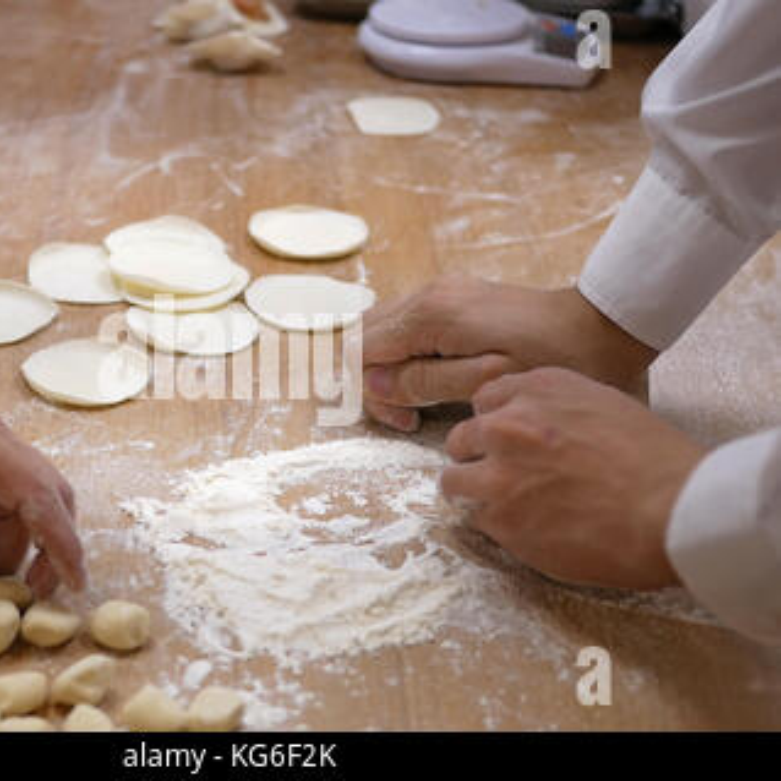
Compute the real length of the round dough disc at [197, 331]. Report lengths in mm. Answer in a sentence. It's about 77 millimetres long.
